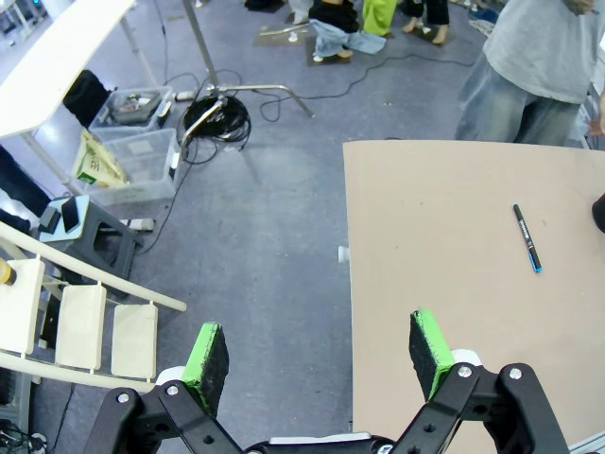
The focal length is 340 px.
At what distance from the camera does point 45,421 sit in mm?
1229

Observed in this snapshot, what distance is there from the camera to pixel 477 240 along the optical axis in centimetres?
52.2

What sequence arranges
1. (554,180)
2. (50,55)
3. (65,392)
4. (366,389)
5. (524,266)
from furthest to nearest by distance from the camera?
(65,392) > (50,55) > (554,180) > (524,266) > (366,389)

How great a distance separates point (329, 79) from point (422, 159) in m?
1.615

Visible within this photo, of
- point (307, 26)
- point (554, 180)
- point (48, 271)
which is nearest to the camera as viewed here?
point (554, 180)

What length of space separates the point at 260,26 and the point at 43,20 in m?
4.069

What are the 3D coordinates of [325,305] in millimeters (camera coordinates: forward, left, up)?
(1382, -96, -304)

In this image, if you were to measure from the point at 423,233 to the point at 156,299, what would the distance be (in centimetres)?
110.4

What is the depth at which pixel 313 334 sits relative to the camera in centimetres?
133.2

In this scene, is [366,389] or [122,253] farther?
[122,253]

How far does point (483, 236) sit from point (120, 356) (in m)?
1.320

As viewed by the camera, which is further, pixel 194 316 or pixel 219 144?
pixel 219 144

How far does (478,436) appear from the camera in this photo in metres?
0.385

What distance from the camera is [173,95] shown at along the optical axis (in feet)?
6.314

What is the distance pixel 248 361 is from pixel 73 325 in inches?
27.37

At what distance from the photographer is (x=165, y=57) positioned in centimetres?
237.5

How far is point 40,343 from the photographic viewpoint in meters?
1.370

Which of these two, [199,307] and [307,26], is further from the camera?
[307,26]

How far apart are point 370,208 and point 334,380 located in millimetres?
912

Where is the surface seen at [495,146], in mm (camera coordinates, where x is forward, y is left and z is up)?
(605, -393, 174)

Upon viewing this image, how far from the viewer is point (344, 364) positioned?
49.81 inches

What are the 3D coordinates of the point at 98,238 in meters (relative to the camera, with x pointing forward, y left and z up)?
(1.633, 1.102, -0.038)

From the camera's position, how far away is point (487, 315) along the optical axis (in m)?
0.465
